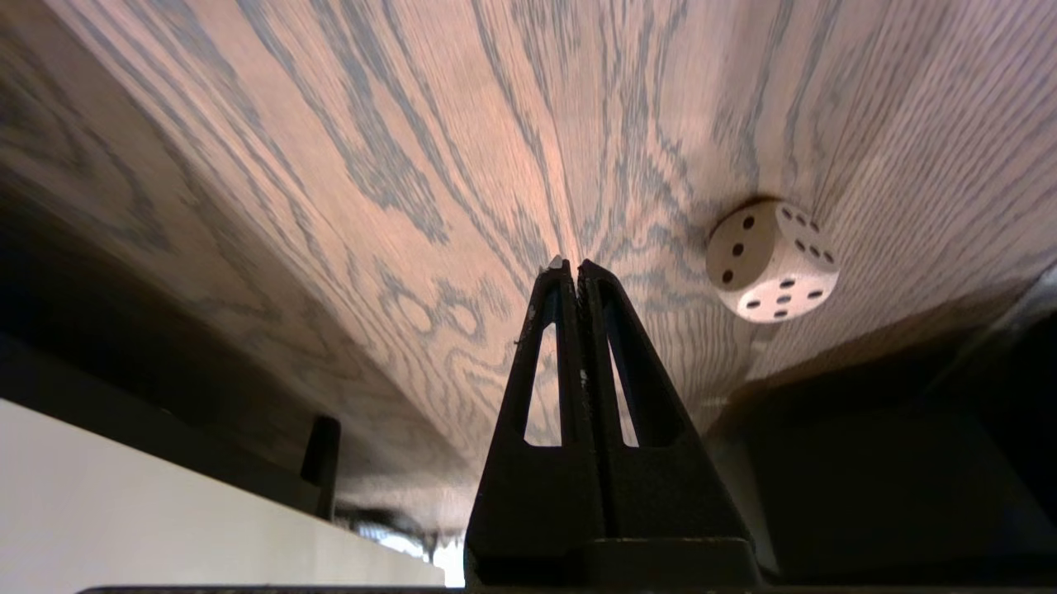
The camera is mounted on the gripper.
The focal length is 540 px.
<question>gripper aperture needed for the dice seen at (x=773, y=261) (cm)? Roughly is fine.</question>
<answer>About 6 centimeters, judging by the image.</answer>
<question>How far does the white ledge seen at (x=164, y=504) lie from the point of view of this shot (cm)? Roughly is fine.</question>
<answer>It's 25 centimeters away.</answer>
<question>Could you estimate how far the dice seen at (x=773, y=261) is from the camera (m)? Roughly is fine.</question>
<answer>Around 0.26 meters.</answer>
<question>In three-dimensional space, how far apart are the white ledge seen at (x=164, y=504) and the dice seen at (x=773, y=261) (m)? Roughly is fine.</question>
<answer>Best guess: 0.31 meters.</answer>
